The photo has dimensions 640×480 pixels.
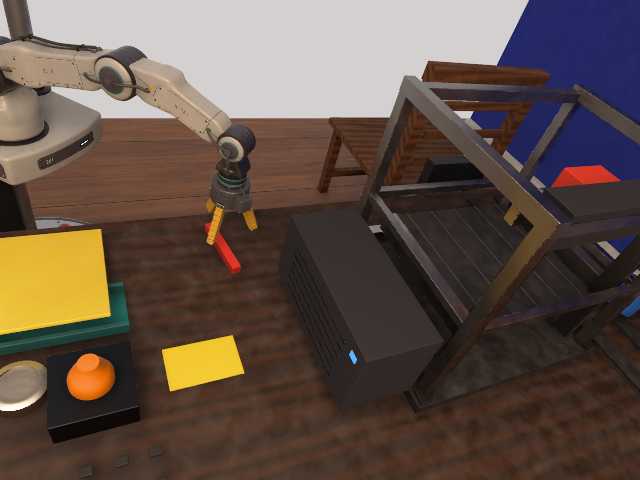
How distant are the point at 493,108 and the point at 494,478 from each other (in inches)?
58.65

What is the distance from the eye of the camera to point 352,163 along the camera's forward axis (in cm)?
292.4

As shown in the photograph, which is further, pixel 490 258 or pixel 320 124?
pixel 320 124

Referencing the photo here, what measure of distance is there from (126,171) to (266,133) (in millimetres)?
945

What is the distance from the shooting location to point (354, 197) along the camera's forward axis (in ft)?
8.72

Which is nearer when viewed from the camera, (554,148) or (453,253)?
(453,253)

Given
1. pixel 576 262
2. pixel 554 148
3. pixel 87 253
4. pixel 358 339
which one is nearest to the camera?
pixel 358 339

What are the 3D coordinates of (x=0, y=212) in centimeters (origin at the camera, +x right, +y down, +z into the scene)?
(-99.3, -8.5, 140.7)

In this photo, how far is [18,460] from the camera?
693mm

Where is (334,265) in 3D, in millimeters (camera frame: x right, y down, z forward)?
(28, 49, 866)

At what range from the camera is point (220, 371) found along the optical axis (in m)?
0.87

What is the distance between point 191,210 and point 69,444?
5.348ft

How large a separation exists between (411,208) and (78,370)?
1014 millimetres

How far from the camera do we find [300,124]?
3135mm

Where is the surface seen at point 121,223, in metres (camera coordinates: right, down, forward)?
(-0.478, -0.040, 1.091)

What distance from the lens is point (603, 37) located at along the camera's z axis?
2.70 meters

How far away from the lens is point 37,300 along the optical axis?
83.5cm

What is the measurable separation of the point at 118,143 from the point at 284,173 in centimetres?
93.6

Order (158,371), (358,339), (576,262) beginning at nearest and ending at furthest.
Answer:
1. (358,339)
2. (158,371)
3. (576,262)

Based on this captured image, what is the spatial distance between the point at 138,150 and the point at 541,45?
2698 millimetres

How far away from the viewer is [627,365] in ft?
3.66

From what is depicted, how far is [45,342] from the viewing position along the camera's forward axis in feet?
2.66

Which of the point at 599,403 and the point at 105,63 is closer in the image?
the point at 105,63
